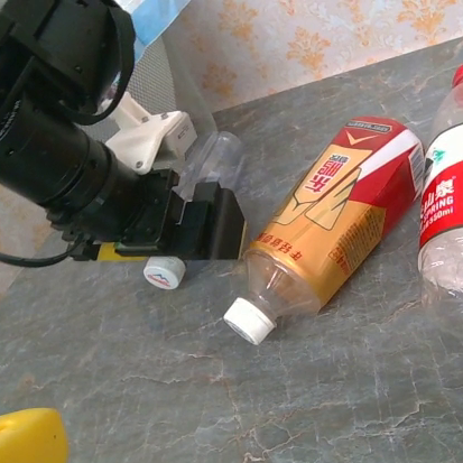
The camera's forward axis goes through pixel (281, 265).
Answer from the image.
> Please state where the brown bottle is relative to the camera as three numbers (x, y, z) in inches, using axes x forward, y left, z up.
11.1, -1.5, 1.2
